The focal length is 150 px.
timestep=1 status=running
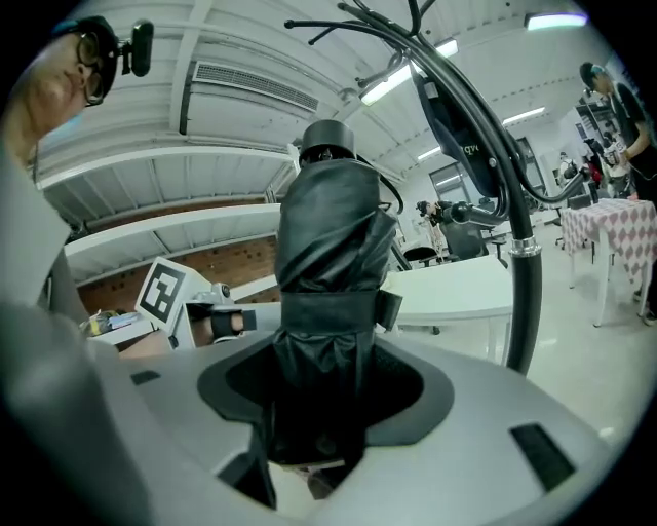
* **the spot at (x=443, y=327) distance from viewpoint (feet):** 4
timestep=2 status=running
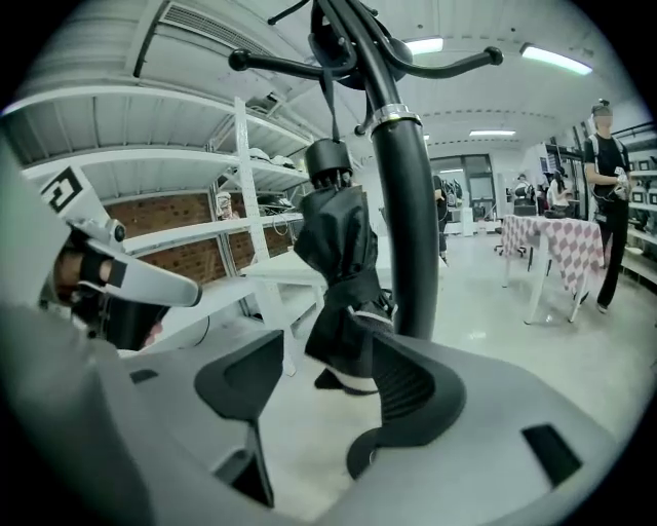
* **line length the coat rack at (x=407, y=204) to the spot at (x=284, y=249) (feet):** 7
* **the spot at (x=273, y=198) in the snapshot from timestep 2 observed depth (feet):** 4
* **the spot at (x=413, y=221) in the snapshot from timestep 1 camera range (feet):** 13
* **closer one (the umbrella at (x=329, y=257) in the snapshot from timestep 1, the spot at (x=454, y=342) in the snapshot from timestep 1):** umbrella at (x=329, y=257) in the snapshot from timestep 1
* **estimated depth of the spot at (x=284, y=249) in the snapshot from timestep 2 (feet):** 7
